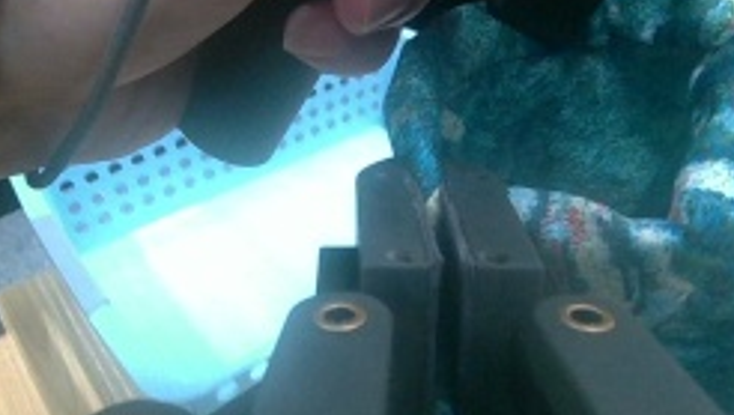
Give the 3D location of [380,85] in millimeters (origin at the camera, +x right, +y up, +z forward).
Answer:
(11, 98, 516)

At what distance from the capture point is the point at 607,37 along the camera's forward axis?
0.133 m

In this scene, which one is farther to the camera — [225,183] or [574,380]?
[225,183]

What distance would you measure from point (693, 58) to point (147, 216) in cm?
37.3

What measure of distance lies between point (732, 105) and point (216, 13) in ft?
0.293

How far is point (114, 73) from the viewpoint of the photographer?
8.4 centimetres

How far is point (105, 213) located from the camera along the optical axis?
0.410 meters

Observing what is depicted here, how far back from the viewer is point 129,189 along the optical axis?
0.414 metres

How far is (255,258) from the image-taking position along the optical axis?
0.413 meters

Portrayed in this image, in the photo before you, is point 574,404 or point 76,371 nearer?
point 574,404

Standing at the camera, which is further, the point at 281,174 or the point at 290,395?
the point at 281,174

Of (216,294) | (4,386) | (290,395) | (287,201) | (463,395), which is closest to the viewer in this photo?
(290,395)

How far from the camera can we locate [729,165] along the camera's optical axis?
10.7 cm

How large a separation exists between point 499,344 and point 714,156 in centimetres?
5.1

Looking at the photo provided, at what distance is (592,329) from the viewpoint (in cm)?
8.2

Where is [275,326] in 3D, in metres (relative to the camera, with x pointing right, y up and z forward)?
(-0.052, -0.068, 0.373)

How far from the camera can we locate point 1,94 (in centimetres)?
8.8

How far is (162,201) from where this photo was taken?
0.434 meters

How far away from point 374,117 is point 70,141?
438mm

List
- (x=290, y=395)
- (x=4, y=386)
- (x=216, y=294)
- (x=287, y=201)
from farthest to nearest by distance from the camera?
(x=287, y=201) > (x=216, y=294) > (x=4, y=386) > (x=290, y=395)

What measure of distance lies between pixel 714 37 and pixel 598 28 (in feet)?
0.073

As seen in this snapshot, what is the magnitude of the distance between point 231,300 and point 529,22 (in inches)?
11.72

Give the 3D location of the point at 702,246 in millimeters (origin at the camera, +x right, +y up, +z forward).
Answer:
(56, -6, 108)
